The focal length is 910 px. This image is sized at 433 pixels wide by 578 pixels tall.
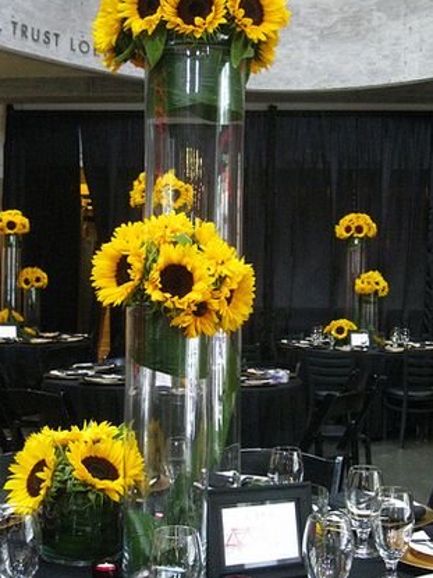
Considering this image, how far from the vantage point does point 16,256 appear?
31.3ft

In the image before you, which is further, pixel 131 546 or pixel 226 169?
pixel 226 169

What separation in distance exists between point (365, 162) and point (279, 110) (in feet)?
4.55

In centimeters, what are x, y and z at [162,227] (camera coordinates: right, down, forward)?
(-11, -12, 177)

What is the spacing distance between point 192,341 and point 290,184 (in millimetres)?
11167

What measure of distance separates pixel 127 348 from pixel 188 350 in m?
0.16

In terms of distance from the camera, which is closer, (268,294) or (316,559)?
(316,559)

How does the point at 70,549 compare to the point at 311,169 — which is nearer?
the point at 70,549

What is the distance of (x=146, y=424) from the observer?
6.05 feet

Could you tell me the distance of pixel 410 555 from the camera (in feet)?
6.60

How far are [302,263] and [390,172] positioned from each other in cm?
174

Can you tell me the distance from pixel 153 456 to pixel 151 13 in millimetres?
979

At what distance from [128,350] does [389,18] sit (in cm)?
907

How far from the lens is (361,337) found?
352 inches

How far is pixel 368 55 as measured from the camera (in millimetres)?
10312

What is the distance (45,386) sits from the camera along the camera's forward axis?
21.1 feet

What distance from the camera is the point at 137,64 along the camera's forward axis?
2198 mm

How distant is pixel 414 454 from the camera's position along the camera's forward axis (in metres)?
7.99

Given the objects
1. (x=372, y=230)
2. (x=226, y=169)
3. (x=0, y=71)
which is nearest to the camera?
(x=226, y=169)

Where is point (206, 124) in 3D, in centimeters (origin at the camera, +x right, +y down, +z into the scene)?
(-2, -39, 216)

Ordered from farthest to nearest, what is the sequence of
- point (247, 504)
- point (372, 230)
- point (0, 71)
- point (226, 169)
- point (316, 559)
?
1. point (0, 71)
2. point (372, 230)
3. point (226, 169)
4. point (247, 504)
5. point (316, 559)

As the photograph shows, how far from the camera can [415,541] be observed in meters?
2.07

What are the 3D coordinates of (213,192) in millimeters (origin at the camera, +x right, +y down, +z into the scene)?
(-7, -233, 2221)
